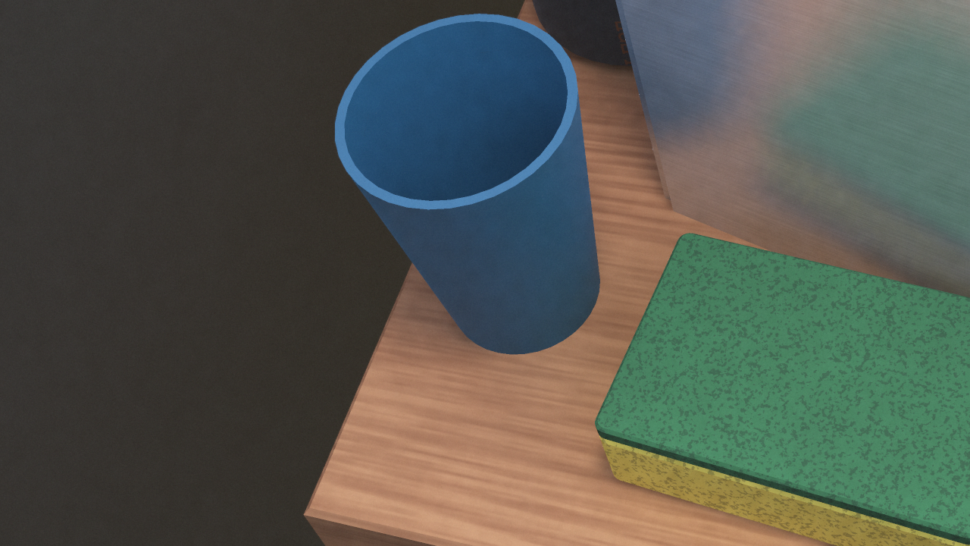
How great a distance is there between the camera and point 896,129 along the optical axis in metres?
0.467

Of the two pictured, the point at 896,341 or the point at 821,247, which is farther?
the point at 821,247

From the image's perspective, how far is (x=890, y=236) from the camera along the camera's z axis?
51.1cm

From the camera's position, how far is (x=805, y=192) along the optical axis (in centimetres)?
52.0

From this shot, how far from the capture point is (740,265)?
1.711 ft

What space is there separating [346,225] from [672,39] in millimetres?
554

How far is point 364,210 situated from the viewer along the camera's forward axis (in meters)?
1.053

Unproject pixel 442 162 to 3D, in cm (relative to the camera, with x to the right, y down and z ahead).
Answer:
(-1.4, -3.6, 55.6)

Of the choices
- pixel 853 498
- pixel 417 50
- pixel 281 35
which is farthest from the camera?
pixel 281 35

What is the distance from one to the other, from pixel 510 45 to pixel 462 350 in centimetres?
10.7

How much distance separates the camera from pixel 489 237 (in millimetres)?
495

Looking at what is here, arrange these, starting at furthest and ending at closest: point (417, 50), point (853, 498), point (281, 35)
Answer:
point (281, 35)
point (417, 50)
point (853, 498)

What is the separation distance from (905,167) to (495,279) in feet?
0.407

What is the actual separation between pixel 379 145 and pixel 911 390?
6.85 inches

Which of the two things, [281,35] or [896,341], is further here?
[281,35]

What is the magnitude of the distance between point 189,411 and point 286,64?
0.195m

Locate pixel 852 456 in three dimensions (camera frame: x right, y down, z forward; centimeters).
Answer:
(10.2, 5.1, 47.7)

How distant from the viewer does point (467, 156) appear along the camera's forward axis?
22.00 inches

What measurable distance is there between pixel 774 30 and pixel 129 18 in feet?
1.361

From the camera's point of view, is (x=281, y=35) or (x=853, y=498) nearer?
(x=853, y=498)

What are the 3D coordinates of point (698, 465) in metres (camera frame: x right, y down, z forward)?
(0.061, 0.055, 0.492)

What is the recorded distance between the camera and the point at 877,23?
43.6 cm

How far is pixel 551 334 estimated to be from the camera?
554mm
